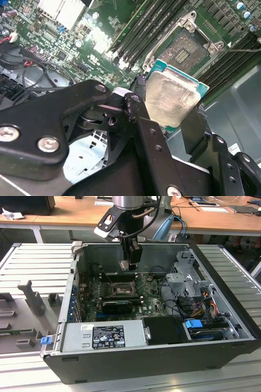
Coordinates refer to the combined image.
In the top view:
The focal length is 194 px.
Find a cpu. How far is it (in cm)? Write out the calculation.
Location: (171, 96)
Edges: (146, 84), (190, 110)
Span in the image = sqrt((190 - 146)^2 + (110 - 84)^2) = 51 px
Physical span: about 4.0 cm
Depth = focal length * physical span / span in the image = 194 * 4.0 / 51 = 15.2 cm
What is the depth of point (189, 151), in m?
0.13
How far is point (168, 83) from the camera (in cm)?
13.9
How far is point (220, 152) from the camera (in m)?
0.10
